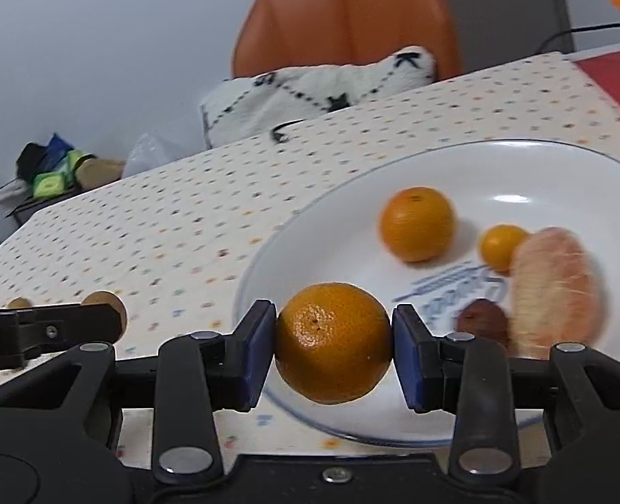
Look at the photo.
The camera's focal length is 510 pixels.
<question>Relative to the camera, is point (x=406, y=147) farther off than point (x=100, y=133)? (yes/no)</question>
<answer>no</answer>
<question>depth of point (x=144, y=157)
No need to be exact.</question>
<answer>1.66 m</answer>
<question>distance from camera to point (x=79, y=50)? No need to be exact.</question>
<answer>1.69 m</answer>
<question>Identify whichever of point (x=432, y=205) and point (x=430, y=124) lies farther from the camera.</question>
<answer>point (x=430, y=124)</answer>
